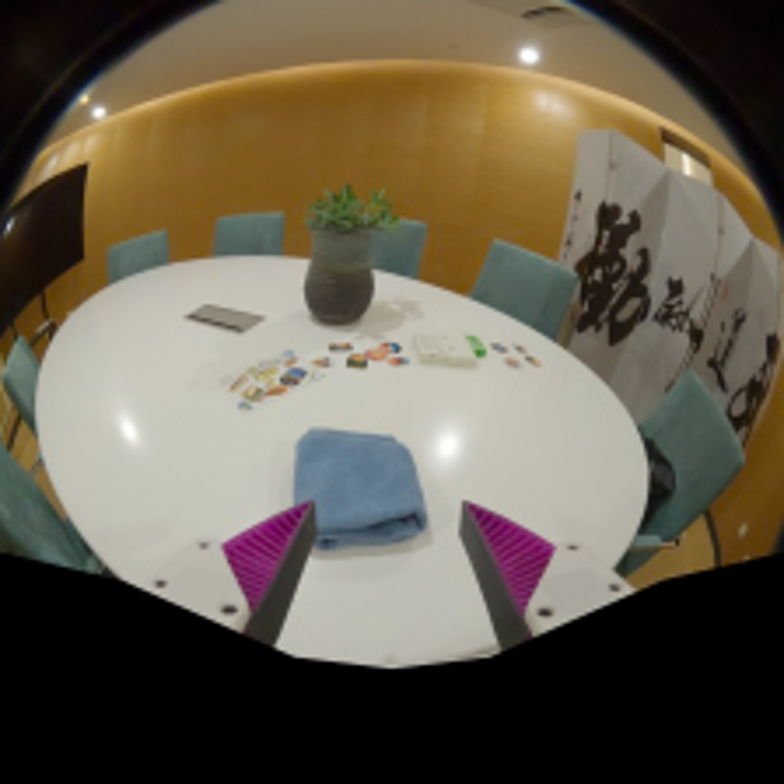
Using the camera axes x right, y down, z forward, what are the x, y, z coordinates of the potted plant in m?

(-0.143, -0.277, 0.763)

